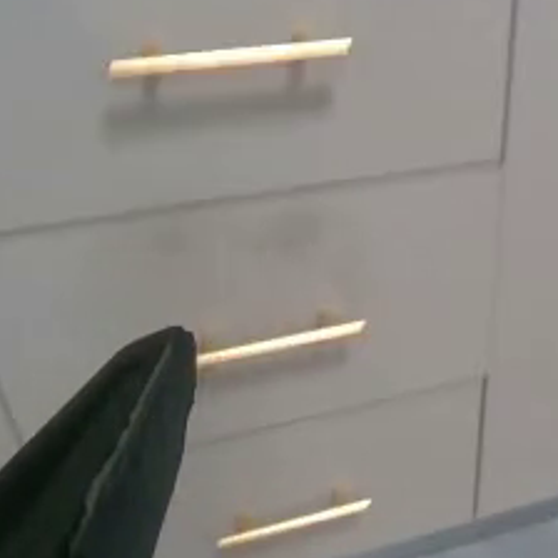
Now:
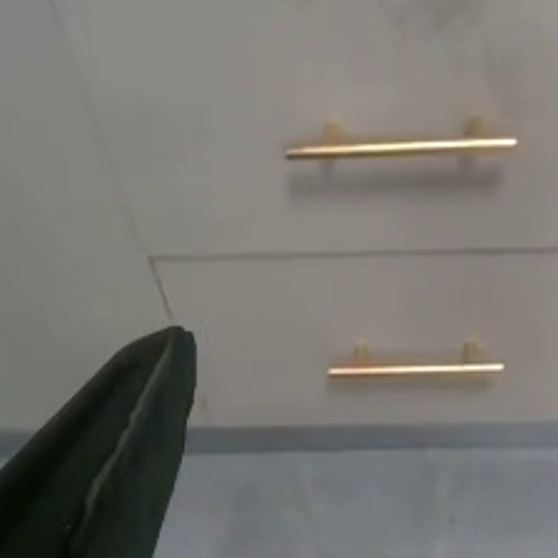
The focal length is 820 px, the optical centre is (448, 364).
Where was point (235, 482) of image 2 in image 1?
out of view
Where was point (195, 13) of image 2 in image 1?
[89, 268]
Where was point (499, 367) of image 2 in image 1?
[367, 502]
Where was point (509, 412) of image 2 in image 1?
[374, 539]
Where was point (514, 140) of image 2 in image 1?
[358, 320]
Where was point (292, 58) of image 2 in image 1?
[174, 289]
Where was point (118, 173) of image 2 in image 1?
[13, 409]
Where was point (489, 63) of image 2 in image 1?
[332, 267]
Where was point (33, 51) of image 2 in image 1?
out of view
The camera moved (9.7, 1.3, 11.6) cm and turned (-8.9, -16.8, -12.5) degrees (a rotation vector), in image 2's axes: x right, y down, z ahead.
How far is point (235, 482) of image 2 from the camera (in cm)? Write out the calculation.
Same point in image 1: out of view, so can't triangulate
Depth ≈ 84.3 cm
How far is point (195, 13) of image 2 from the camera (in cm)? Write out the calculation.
Same point in image 1: (89, 268)
Lens distortion: small
Corrected for the turn = (89, 268) rotated by (8.9, 16.8, 12.5) degrees = (382, 100)
Disparity in x = 382 − 195 = 187 px
Pixels from centre = 382 − 448 = -66 px
Depth = (focal length × move right − pixels from centre × move ahead) / disparity = (820 × 9.7 − (-66) × 11.6) / 187 = (7954 − (-765.6)) / 187 = 8719.6 / 187 = 46.6 cm
